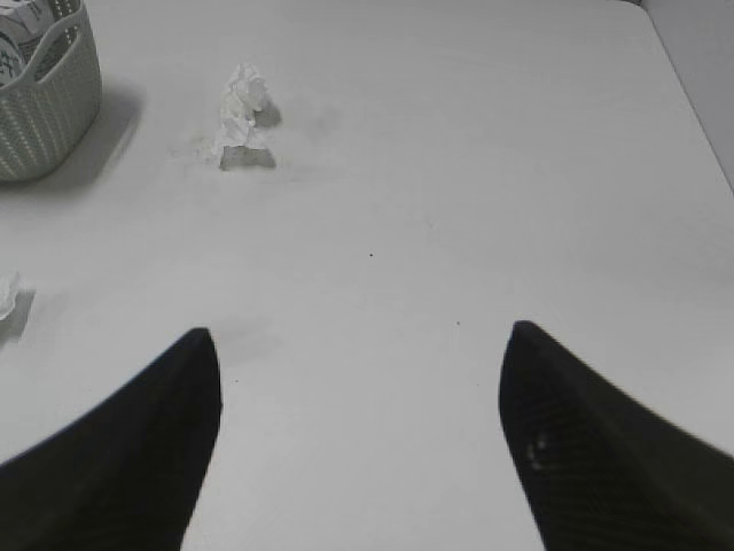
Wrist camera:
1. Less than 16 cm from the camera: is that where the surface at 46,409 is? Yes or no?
No.
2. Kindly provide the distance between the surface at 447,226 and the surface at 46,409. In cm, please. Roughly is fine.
29
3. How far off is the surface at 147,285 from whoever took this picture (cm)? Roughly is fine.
39
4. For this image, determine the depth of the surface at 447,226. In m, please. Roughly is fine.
0.43
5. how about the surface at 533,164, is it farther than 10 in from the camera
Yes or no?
Yes.
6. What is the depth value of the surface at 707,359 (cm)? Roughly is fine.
37
